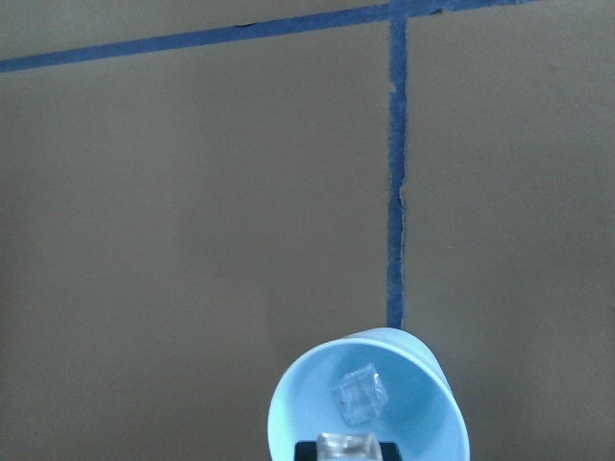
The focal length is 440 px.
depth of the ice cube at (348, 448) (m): 0.135
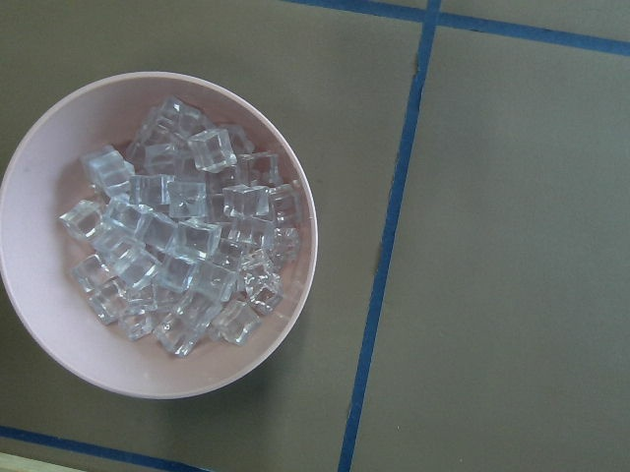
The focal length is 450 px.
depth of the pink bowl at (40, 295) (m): 0.304
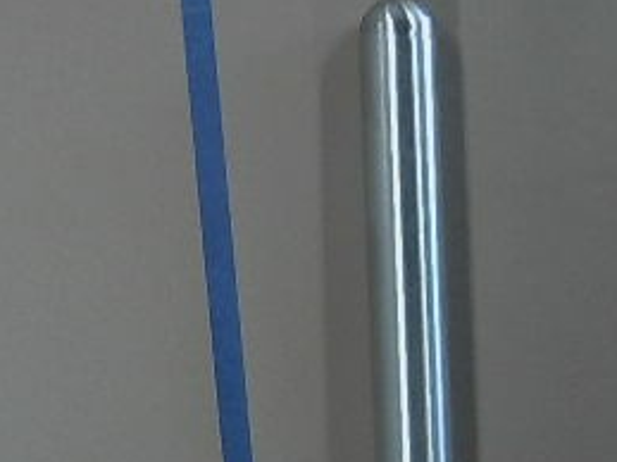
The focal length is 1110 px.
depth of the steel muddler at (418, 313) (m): 0.366
